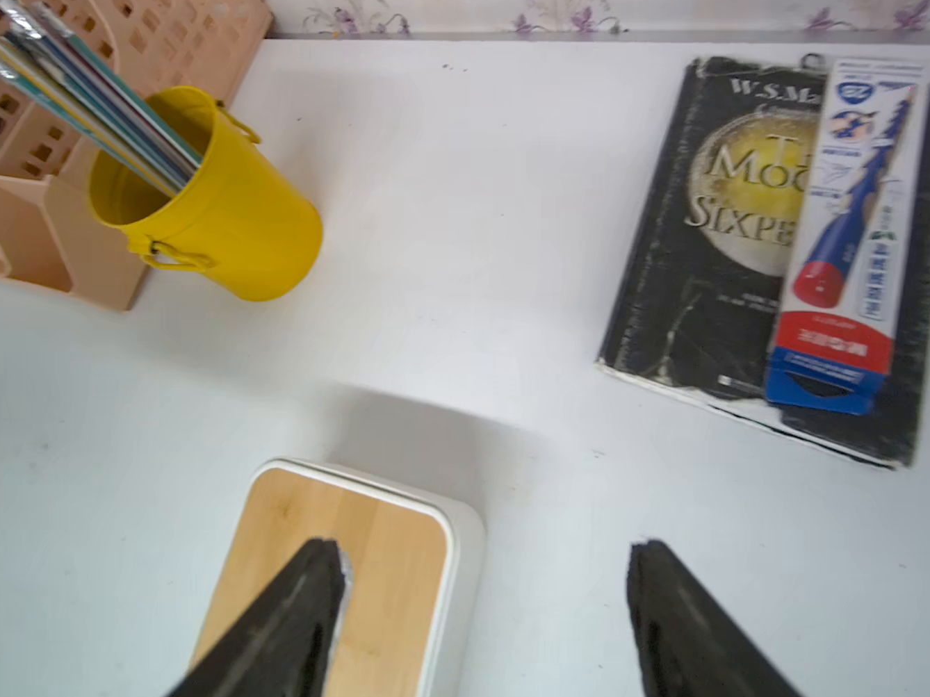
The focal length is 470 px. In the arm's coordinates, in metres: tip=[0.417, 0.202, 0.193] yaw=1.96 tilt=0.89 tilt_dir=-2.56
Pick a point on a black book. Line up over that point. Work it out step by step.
Black book: at (728, 231)
Where the gripper would land: (555, 532)
Offset right in the image ≈ 0.115 m
Offset up in the image ≈ 0.156 m
Image right, in the arm's axes = (cos(yaw), sin(yaw)) = (cos(1.96), sin(1.96)) = (-0.379, 0.925)
Image up, in the arm's axes = (-sin(yaw), cos(yaw)) = (-0.925, -0.379)
Move = offset right × image right + offset up × image up = 0.115 × (-0.379, 0.925) + 0.156 × (-0.925, -0.379) = (-0.188, 0.047) m
New position = tip + move = (0.417, 0.202) + (-0.188, 0.047) = (0.229, 0.249) m
Length of the move = √((-0.188)² + 0.047²) = 0.194 m
Lined up before moving (within 0.02 m)? 0.194 ≥ 0.02, so no
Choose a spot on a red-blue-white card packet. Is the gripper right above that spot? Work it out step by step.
Red-blue-white card packet: at (851, 231)
Where the gripper would land: (555, 532)
Offset right in the image ≈ 0.168 m
Offset up in the image ≈ 0.139 m
Image right, in the arm's axes = (cos(yaw), sin(yaw)) = (cos(1.96), sin(1.96)) = (-0.379, 0.925)
Image up, in the arm's axes = (-sin(yaw), cos(yaw)) = (-0.925, -0.379)
Move = offset right × image right + offset up × image up = 0.168 × (-0.379, 0.925) + 0.139 × (-0.925, -0.379) = (-0.192, 0.103) m
New position = tip + move = (0.417, 0.202) + (-0.192, 0.103) = (0.225, 0.305) m
Length of the move = √((-0.192)² + 0.103²) = 0.218 m
Lined up (within 0.02 m)? 0.218 ≥ 0.02, so no
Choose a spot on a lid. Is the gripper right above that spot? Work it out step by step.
Lid: at (379, 535)
Where the gripper would land: (555, 532)
Offset right in the image ≈ -0.079 m
Offset up in the image ≈ -0.001 m
Image right, in the arm's axes = (cos(yaw), sin(yaw)) = (cos(1.96), sin(1.96)) = (-0.379, 0.925)
Image up, in the arm's axes = (-sin(yaw), cos(yaw)) = (-0.925, -0.379)
Move = offset right × image right + offset up × image up = -0.079 × (-0.379, 0.925) + (-0.001) × (-0.925, -0.379) = (0.031, -0.073) m
New position = tip + move = (0.417, 0.202) + (0.031, -0.073) = (0.448, 0.129) m
Length of the move = √(0.031² + (-0.073)²) = 0.079 m
Lined up (within 0.02 m)? 0.079 ≥ 0.02, so no
